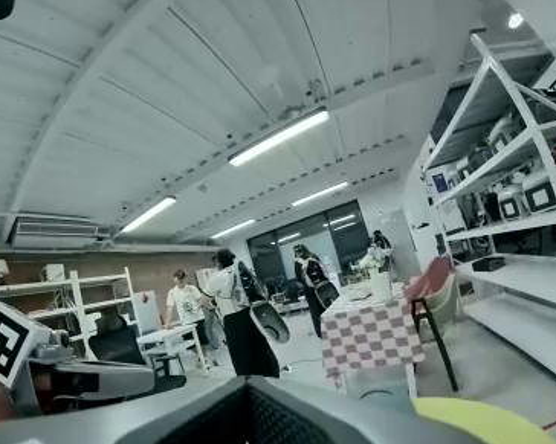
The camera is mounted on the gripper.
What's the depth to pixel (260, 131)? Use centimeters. 288 cm from the camera.
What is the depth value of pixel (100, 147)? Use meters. Depth: 2.02 m.
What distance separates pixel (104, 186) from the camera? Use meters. Its depth is about 2.65 m.
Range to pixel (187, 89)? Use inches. Pixel (187, 89) sits about 75 in away.
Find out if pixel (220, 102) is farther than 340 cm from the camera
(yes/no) no
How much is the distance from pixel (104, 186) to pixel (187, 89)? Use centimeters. It comes to 185 cm.
